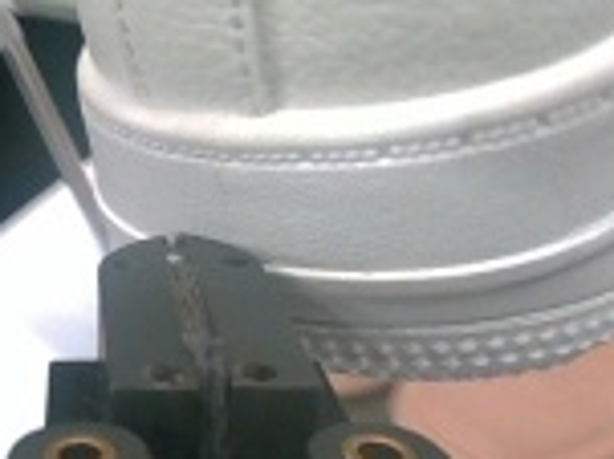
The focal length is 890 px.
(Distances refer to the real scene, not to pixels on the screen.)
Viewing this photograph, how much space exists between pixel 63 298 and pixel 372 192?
0.40m

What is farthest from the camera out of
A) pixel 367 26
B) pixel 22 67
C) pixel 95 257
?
pixel 95 257

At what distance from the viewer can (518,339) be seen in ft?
0.35

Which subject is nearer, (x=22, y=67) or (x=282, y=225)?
(x=282, y=225)

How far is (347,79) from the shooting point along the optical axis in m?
0.09

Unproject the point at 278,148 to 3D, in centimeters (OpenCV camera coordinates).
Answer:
(-0.4, -0.9, 9.7)

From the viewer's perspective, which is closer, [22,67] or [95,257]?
[22,67]

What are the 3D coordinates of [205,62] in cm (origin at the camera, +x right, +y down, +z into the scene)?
(-1.1, -1.8, 9.5)

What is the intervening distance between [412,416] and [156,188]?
0.744 feet

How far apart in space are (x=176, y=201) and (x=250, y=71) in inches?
1.15

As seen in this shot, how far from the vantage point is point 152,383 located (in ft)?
0.26

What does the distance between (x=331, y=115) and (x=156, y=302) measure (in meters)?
0.03

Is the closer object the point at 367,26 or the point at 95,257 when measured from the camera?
the point at 367,26

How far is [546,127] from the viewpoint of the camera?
3.66 inches

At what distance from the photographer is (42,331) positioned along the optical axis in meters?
0.46

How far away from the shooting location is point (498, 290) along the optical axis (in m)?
0.10

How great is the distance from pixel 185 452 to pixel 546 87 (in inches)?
1.90

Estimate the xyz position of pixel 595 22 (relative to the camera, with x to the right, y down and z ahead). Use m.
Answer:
(0.025, -0.019, 0.090)

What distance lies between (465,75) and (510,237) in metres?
0.02

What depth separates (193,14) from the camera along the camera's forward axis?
0.301ft

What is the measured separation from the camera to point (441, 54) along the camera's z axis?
89mm

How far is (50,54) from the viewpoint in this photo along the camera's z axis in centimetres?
37.2

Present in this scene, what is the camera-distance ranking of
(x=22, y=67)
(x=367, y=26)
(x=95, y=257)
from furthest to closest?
1. (x=95, y=257)
2. (x=22, y=67)
3. (x=367, y=26)
